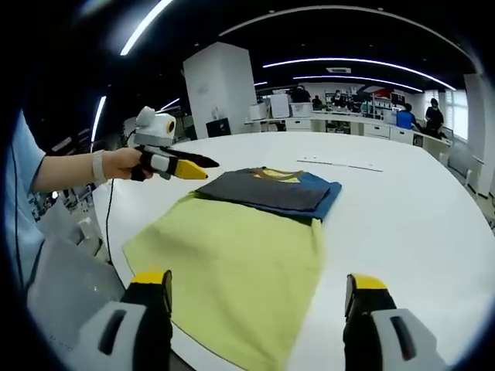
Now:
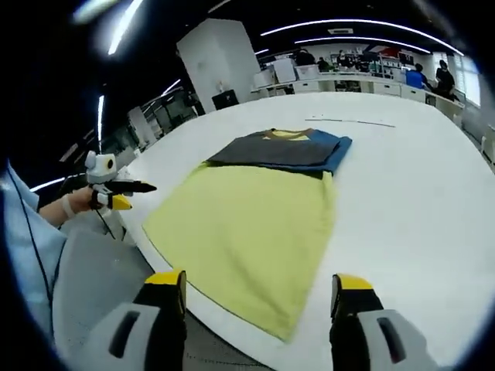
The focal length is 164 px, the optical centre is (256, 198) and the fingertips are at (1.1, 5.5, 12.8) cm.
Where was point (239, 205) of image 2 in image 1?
[225, 245]
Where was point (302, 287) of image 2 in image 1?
[289, 333]
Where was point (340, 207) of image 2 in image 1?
[328, 255]
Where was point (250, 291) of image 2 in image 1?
[235, 334]
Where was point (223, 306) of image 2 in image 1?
[205, 346]
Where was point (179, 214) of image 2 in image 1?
[163, 244]
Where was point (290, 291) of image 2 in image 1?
[277, 336]
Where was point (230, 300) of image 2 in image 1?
[214, 341]
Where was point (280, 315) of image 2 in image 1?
[267, 358]
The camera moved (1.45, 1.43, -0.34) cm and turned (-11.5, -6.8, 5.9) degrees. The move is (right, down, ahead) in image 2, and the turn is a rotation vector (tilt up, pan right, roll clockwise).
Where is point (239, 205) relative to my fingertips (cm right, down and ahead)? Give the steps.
Same point in image 1: (225, 245)
Lens distortion: too large to triangulate
Depth ≈ 26.2 cm
Right of the camera = (x - centre x) · depth / focal length = (239 - 256) · 26.2 / 164 = -2.7 cm
Down from the camera = (y - centre y) · depth / focal length = (205 - 198) · 26.2 / 164 = 1.1 cm
Offset = (right, down, depth) - fingertips = (-2.7, 1.1, 26.2) - (1.1, 5.5, 12.8) = (-3.8, -4.4, 13.4) cm
Would closing now pinch that exact spot? no
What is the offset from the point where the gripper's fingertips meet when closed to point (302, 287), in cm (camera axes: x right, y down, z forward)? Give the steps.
Same point in image 1: (289, 333)
Lens distortion: too large to triangulate
Depth ≈ 14.3 cm
Right of the camera ≈ 4.6 cm
Down from the camera ≈ 9.1 cm
Offset = (right, down, depth) - fingertips = (4.6, 9.1, 14.3) - (1.1, 5.5, 12.8) = (3.5, 3.6, 1.5) cm
Would closing now pinch that exact spot? no
